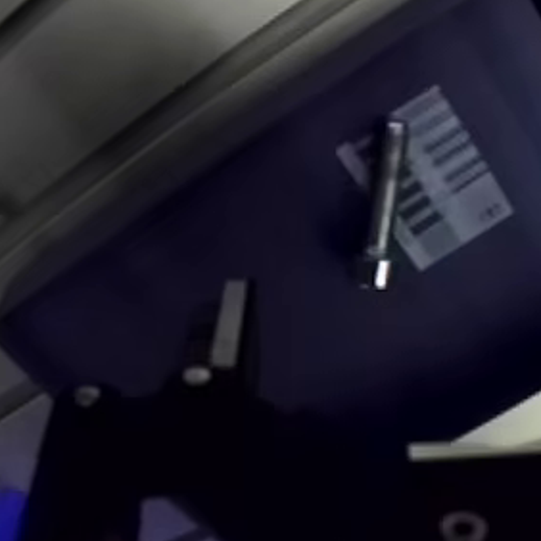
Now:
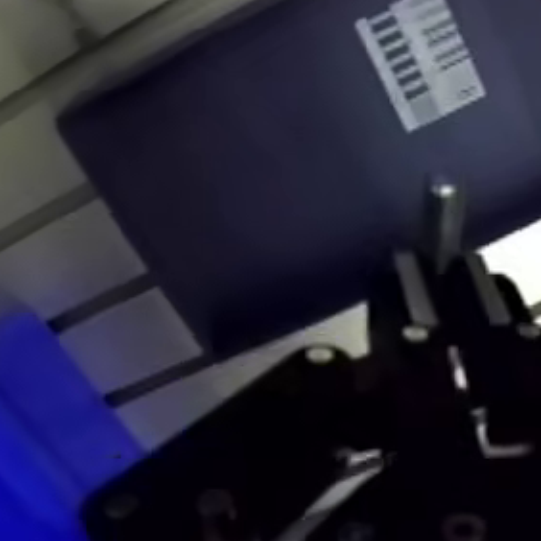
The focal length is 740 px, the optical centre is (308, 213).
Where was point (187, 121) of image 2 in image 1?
[147, 294]
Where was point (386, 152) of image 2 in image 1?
[394, 299]
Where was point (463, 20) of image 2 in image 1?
[475, 125]
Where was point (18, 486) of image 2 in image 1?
out of view
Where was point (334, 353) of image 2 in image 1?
on the gripper
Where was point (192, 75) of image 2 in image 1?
[143, 241]
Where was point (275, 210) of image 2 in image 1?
[272, 376]
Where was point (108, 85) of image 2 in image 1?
[37, 280]
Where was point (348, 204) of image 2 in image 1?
[359, 359]
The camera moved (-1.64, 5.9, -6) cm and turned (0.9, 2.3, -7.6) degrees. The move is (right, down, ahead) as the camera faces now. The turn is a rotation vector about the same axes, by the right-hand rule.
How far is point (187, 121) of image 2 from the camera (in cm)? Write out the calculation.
Same point in image 1: (147, 294)
Lens distortion: small
Without the rotation = (147, 294) rotated by (-0.9, -2.3, 7.6) degrees = (105, 282)
Parallax in y = 282 - 121 = 161 px
Pixels from centre = 282 - 213 = 69 px
Depth = (focal length * move down - pixels from centre * move ahead) / parallax = (740 * 5.9 - 69 * (-6)) / 161 = (4366 - (-414)) / 161 = 4780 / 161 = 29.7 cm
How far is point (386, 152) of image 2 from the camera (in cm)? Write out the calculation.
Same point in image 1: (394, 299)
Lens distortion: small
Without the rotation = (394, 299) rotated by (-0.9, -2.3, 7.6) degrees = (351, 319)
Parallax in y = 319 - 152 = 167 px
Pixels from centre = 319 - 213 = 106 px
Depth = (focal length * move down - pixels from centre * move ahead) / parallax = (740 * 5.9 - 106 * (-6)) / 167 = (4366 - (-636)) / 167 = 5002 / 167 = 30.0 cm
